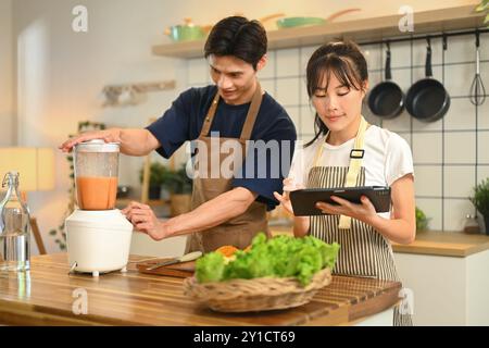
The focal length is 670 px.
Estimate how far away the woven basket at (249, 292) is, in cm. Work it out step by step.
Edge pixels: (184, 291), (330, 282)
Physical span ≈ 27.7 cm
Apparent span = sqrt((330 - 184)^2 + (291 - 282)^2) = 146 px
Distance from the camera = focal length * physical span / apparent span = 670 * 27.7 / 146 = 127.1 cm
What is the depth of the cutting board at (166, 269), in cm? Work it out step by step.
Edge pixels: (136, 264), (194, 270)
Physical span ≈ 15.7 cm
Apparent span = sqrt((194 - 136)^2 + (270 - 264)^2) = 58 px
Distance from the camera = focal length * physical span / apparent span = 670 * 15.7 / 58 = 181.4 cm
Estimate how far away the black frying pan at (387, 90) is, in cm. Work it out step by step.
Edge pixels: (390, 47), (368, 107)
Physical span ≈ 31.8 cm
Apparent span = sqrt((390 - 368)^2 + (107 - 47)^2) = 64 px
Distance from the camera = focal length * physical span / apparent span = 670 * 31.8 / 64 = 332.9 cm
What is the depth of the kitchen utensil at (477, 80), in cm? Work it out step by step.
Edge pixels: (479, 32), (472, 104)
Physical span ≈ 33.2 cm
Apparent span = sqrt((479 - 472)^2 + (104 - 32)^2) = 72 px
Distance from the camera = focal length * physical span / apparent span = 670 * 33.2 / 72 = 308.9 cm
